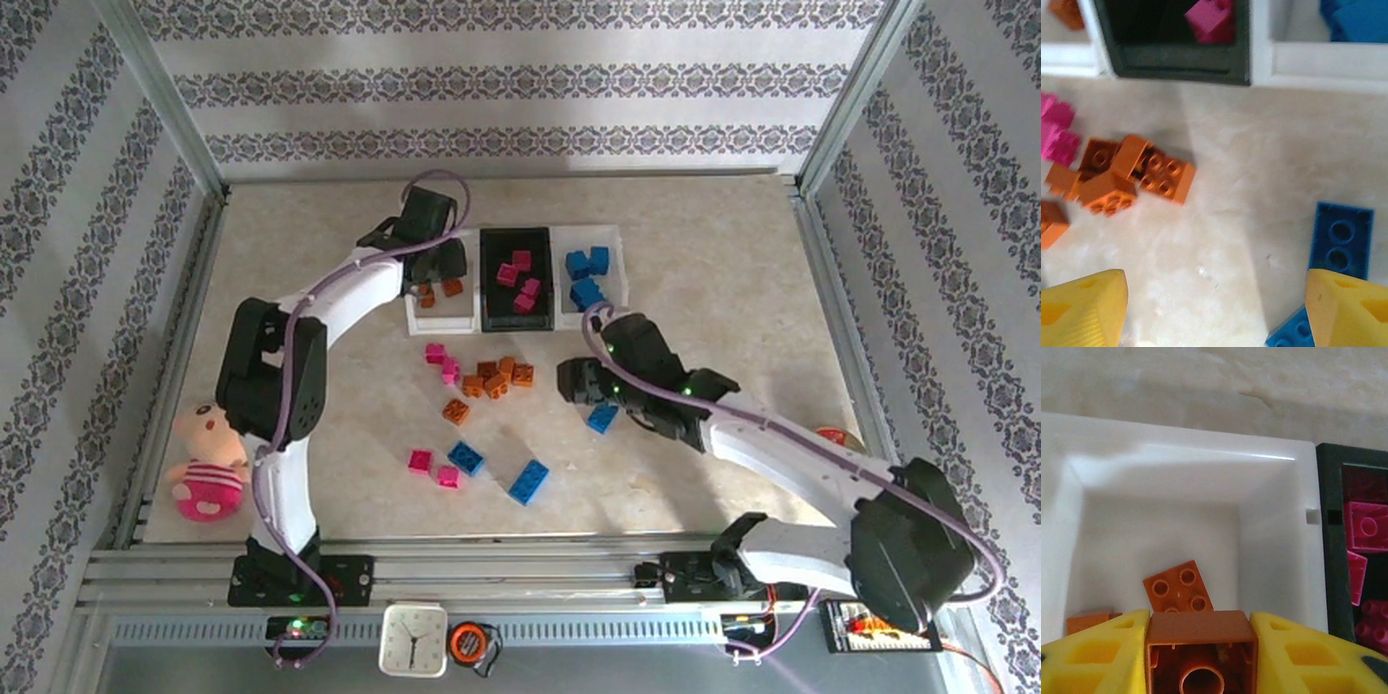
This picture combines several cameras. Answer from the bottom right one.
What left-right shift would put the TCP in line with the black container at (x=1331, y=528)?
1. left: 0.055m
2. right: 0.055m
2
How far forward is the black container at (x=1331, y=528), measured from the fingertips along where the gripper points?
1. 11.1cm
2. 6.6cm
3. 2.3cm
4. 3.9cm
4
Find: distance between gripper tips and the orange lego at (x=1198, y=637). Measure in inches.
0.6in
